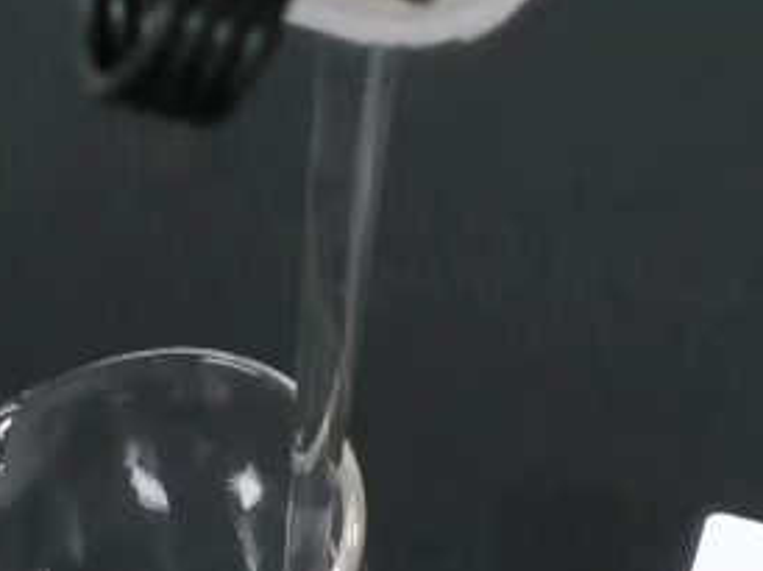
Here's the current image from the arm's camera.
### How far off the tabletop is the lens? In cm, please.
32.2

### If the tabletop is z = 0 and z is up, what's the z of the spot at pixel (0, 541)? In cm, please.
8.0

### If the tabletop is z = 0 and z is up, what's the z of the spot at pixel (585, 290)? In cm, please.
0.0

